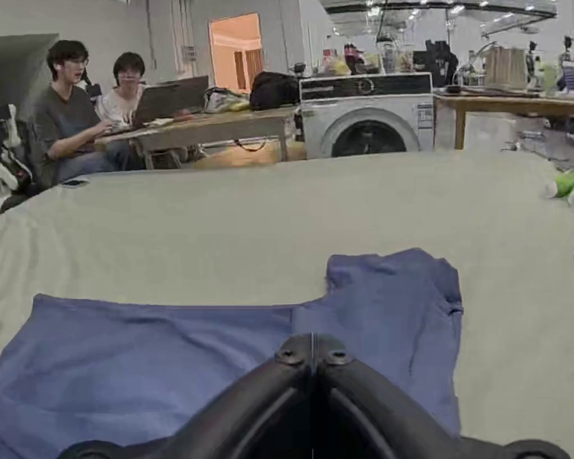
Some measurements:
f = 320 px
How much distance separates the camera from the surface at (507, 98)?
around 1.08 metres
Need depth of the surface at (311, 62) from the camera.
around 5.98 metres
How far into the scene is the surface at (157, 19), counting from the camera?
around 5.05 metres
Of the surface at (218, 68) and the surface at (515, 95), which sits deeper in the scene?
the surface at (218, 68)
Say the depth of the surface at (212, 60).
around 5.85 metres
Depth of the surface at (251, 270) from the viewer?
around 0.49 metres
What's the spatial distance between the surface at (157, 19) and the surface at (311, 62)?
around 3.30 metres
